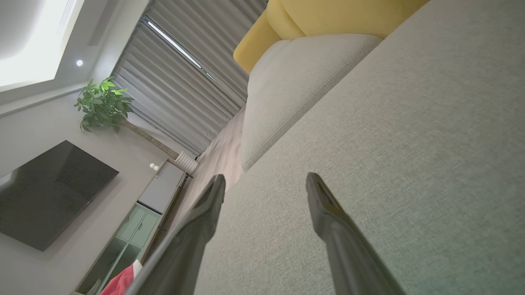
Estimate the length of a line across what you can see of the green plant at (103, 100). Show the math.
Real span ≈ 67.9 cm
Edges: (102, 126), (104, 79)
Span in pixels = √((104 - 102)² + (126 - 79)²) = 47 px
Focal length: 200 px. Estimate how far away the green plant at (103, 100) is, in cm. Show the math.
Depth = focal length × real span / span in pixels = 200 × 67.9 / 47 = 288.9 cm
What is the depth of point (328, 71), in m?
0.558
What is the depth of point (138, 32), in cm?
306.5
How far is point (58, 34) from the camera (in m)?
2.244
